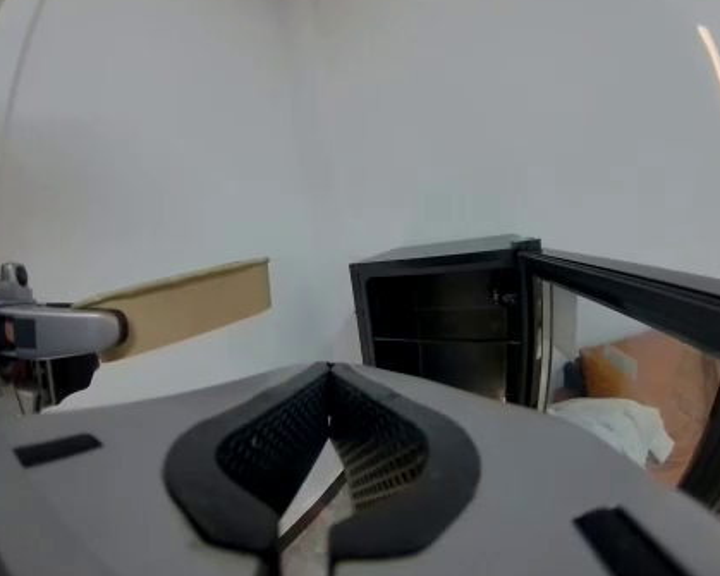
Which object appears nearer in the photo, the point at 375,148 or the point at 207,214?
the point at 207,214

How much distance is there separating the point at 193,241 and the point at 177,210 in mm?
92

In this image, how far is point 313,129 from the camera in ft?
2.890

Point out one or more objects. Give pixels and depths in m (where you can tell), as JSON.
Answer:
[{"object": "small black fridge", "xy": [447, 317], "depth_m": 0.780}, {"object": "fridge door", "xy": [679, 327]}, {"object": "white cloth", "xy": [619, 427]}]

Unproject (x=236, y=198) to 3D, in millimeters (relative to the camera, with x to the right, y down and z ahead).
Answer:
(-378, -266, 703)

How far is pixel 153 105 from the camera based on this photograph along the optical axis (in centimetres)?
45.5

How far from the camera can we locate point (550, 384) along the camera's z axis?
0.432 meters

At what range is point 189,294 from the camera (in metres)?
0.169

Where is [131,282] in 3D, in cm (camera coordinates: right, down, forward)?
(-52.3, 0.8, 47.4)

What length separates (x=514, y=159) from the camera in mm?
651

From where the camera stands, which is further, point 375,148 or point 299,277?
point 299,277

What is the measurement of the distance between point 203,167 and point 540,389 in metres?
0.958

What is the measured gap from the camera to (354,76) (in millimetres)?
774

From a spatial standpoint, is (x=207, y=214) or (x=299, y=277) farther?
(x=299, y=277)

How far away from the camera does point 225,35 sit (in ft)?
1.922

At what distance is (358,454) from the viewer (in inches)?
3.79

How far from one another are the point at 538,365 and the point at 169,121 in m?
1.021

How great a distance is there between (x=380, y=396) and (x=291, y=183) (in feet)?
3.105
